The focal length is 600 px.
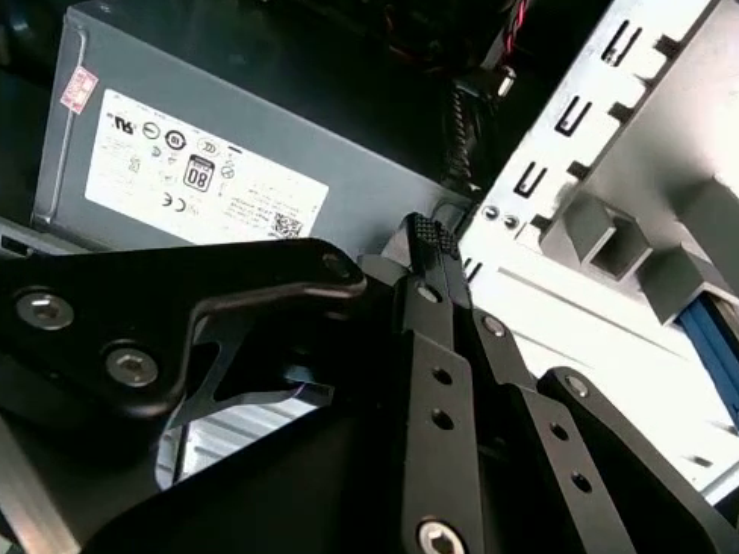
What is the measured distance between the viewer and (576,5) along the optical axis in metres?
0.166

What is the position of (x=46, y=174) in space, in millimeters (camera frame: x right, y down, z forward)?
(-112, -35, 210)

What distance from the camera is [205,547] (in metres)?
0.060

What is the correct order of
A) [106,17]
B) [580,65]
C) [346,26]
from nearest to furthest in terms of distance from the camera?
[580,65], [106,17], [346,26]

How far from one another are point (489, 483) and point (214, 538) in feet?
0.139

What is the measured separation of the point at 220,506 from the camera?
0.065 m

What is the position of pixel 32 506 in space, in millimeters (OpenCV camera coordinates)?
(-38, 26, 67)

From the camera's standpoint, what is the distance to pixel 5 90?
0.316 m

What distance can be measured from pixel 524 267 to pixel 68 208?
0.907 feet

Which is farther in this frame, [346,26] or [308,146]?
[346,26]

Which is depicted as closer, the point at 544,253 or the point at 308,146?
the point at 308,146

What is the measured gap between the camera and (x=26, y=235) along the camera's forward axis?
8.40 inches

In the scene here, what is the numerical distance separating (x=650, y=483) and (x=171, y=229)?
177 millimetres

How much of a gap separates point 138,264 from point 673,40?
32.2 cm

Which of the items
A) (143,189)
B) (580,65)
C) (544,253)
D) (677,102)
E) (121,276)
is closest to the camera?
(121,276)

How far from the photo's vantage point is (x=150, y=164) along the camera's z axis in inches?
8.07

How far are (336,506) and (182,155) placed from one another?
15.8cm

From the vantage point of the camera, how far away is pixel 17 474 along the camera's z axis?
0.068 meters

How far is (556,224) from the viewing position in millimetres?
372

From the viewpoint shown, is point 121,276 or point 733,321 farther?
point 733,321

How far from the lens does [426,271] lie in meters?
0.138

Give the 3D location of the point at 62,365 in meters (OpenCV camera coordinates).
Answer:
(-0.035, 0.010, 0.068)

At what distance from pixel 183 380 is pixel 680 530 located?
77 mm
